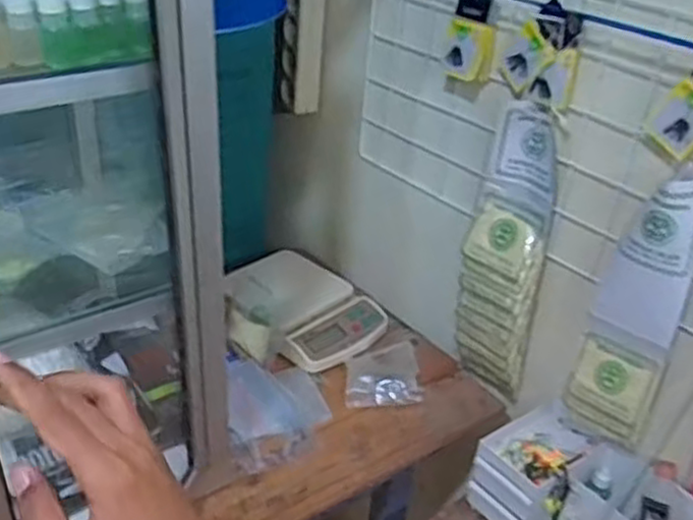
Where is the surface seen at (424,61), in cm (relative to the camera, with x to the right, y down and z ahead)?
(9.6, -24.2, 94.6)

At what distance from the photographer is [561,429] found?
0.931 metres

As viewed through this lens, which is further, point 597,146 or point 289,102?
point 289,102

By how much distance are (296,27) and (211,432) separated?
0.573m

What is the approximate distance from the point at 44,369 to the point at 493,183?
53.5 centimetres

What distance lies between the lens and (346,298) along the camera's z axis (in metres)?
1.068

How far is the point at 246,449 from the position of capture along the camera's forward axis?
0.830 meters

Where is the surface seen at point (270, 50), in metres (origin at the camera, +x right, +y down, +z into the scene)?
(-0.106, -0.290, 1.068)

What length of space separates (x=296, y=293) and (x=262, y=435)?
0.819 feet

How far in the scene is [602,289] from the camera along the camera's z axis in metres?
0.826

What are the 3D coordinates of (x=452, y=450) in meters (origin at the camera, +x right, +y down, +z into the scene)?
(0.167, 0.300, 1.189)

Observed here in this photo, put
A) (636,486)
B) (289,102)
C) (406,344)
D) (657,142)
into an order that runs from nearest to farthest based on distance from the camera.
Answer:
(657,142) < (636,486) < (406,344) < (289,102)

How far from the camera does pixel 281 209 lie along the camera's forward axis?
1.180m

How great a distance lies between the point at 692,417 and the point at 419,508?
536 mm

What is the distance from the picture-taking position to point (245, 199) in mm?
1163

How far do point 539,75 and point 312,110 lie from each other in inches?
15.18

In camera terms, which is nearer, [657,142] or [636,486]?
[657,142]

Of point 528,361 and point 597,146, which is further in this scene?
point 528,361

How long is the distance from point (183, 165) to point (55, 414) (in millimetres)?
284

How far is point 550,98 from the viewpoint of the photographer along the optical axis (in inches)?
32.00

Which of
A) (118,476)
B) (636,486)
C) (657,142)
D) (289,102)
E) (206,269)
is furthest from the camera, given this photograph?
(289,102)

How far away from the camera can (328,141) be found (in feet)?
3.632

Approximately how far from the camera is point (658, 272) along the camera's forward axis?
0.767 metres
